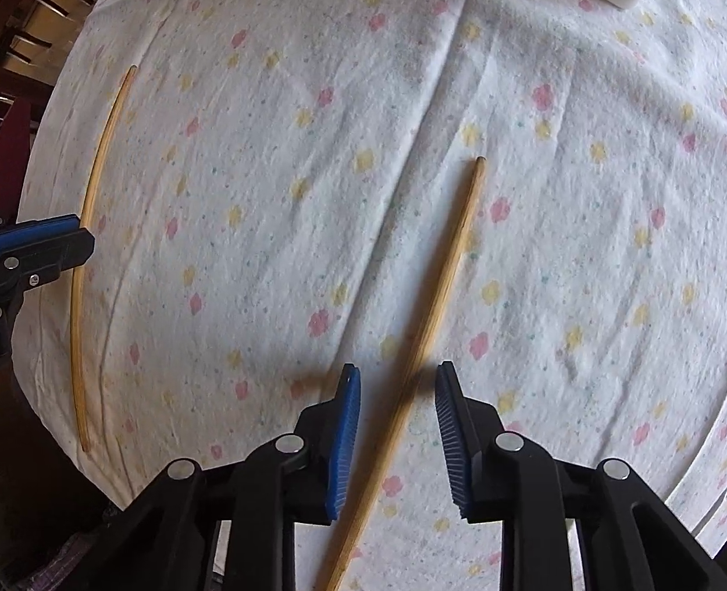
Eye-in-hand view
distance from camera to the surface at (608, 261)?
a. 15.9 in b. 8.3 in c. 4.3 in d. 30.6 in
c
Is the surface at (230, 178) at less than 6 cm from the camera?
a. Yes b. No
b
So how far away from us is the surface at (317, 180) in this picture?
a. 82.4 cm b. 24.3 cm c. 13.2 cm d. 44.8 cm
c
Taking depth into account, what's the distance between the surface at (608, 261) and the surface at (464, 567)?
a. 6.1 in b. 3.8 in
a
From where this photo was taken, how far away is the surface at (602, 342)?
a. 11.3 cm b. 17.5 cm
a
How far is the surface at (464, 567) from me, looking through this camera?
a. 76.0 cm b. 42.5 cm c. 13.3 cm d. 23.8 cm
c
